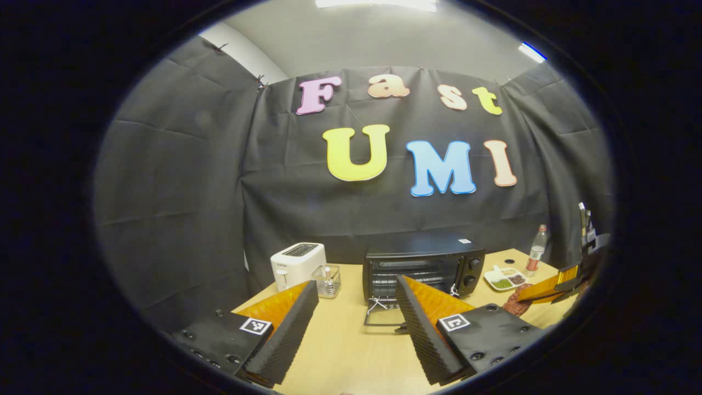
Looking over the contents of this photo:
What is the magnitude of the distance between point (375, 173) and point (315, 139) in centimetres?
40.3

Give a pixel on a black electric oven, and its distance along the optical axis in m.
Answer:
[422, 266], 0.634 m

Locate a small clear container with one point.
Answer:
[328,281]

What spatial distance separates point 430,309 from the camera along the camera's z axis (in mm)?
81

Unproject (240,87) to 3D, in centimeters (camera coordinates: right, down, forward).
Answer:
(-79.4, -92.4, 79.9)

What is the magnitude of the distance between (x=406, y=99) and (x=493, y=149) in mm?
624

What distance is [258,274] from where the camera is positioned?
90.0cm

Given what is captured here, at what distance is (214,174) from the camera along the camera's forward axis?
650mm

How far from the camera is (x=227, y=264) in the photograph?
67.5 cm

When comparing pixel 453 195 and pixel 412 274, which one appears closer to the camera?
pixel 412 274

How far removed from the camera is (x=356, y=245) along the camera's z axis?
872 mm

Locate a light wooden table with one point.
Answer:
[340, 351]

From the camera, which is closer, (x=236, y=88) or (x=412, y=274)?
(x=412, y=274)

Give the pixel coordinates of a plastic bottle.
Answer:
(536, 250)

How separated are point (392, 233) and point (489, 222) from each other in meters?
0.55

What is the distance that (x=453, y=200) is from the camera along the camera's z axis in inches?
30.84

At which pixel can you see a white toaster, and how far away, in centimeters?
(298,264), 50.7 centimeters

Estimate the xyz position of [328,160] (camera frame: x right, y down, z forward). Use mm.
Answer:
(-121, -242, 889)

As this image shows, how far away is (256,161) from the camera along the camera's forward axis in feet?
2.91

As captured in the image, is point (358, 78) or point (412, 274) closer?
point (412, 274)

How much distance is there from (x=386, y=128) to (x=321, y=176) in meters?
0.46

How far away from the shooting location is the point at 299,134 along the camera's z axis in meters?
0.93
